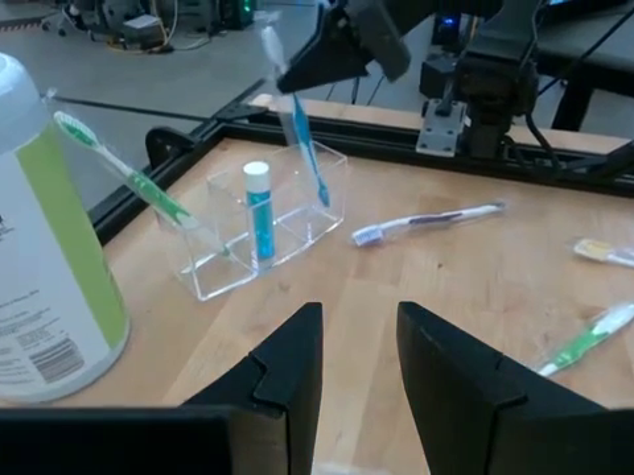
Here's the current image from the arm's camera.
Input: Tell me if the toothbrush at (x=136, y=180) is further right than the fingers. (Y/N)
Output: N
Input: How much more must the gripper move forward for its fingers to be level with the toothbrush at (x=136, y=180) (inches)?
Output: approx. 9.2 inches
